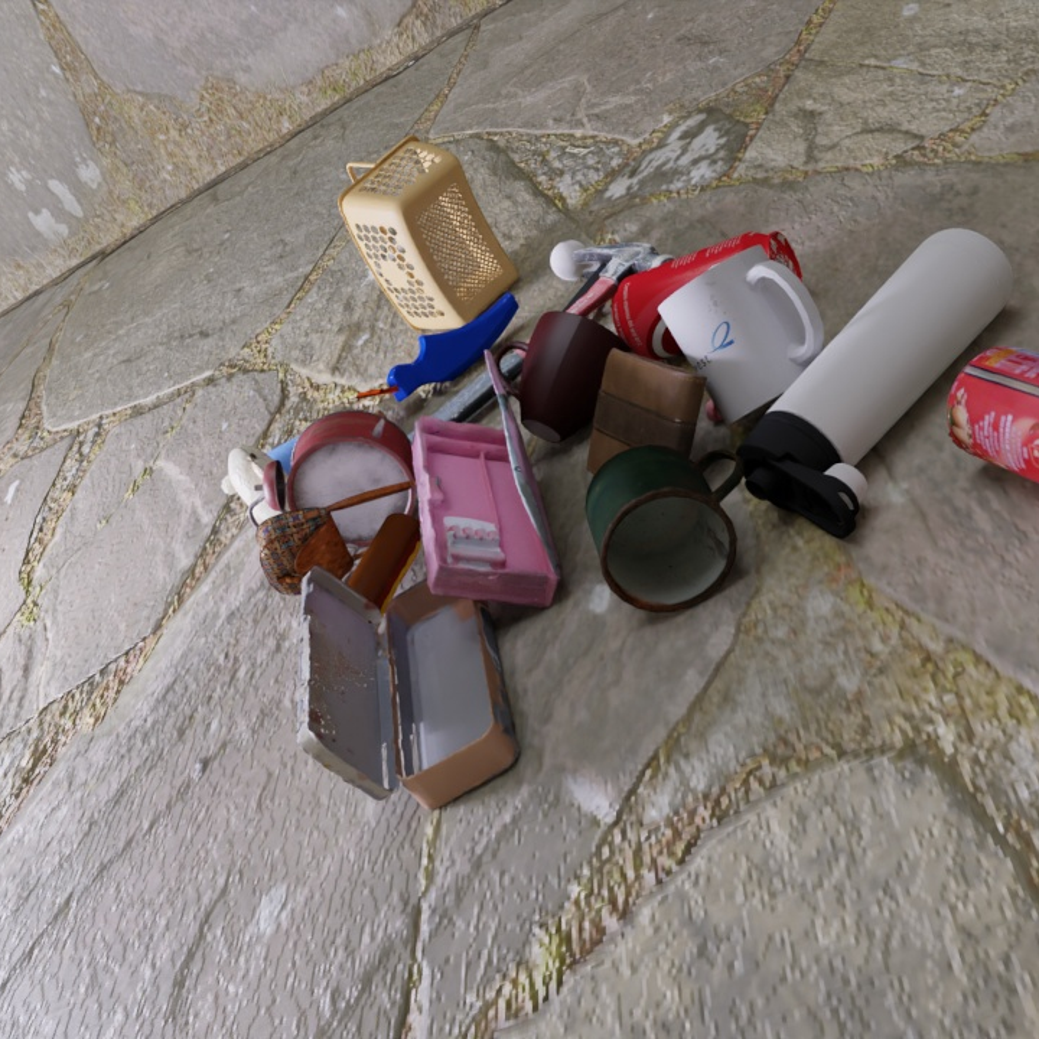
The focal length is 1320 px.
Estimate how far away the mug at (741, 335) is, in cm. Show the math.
Opposite edges: (712, 266), (785, 391)
Physical span ≈ 10.0 cm
Apparent span = √((785 - 712)² + (391 - 266)²) = 145 px
Depth = focal length × physical span / apparent span = 1320 × 10.0 / 145 = 91.0 cm
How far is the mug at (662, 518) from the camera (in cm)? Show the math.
Opposite edges: (660, 445), (660, 612)
Physical span ≈ 10.6 cm
Apparent span = 612 - 445 = 167 px
Depth = focal length × physical span / apparent span = 1320 × 10.6 / 167 = 83.8 cm
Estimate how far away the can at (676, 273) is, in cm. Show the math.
Opposite edges: (615, 331), (798, 259)
Physical span ≈ 15.9 cm
Apparent span = √((798 - 615)² + (331 - 259)²) = 197 px
Depth = focal length × physical span / apparent span = 1320 × 15.9 / 197 = 106.5 cm
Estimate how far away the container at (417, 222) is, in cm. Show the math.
Opposite edges: (383, 156), (470, 321)
Physical span ≈ 20.5 cm
Apparent span = √((470 - 383)² + (321 - 156)²) = 187 px
Depth = focal length × physical span / apparent span = 1320 × 20.5 / 187 = 144.7 cm
